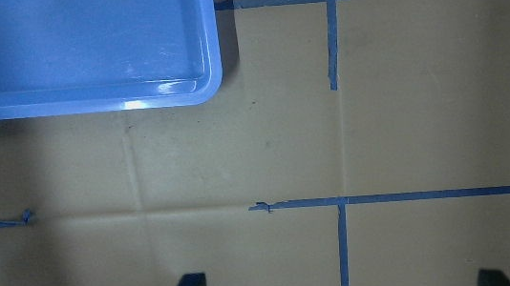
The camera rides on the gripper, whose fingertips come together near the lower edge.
**Question:** What three-part shift, in the hand's frame, reaches the large shallow blue plastic tray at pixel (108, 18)?
**Answer:** 225 mm to the left, 132 mm up, 331 mm forward

